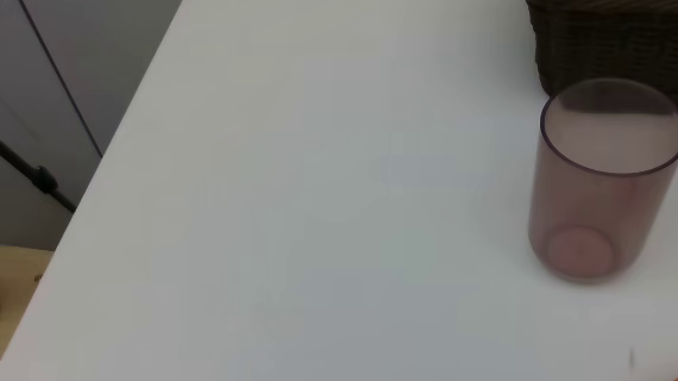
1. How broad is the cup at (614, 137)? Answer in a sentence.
Measured across, the cup at (614, 137) comes to 60 mm.
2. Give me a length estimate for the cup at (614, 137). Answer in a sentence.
In real life, the cup at (614, 137) is about 102 mm long.
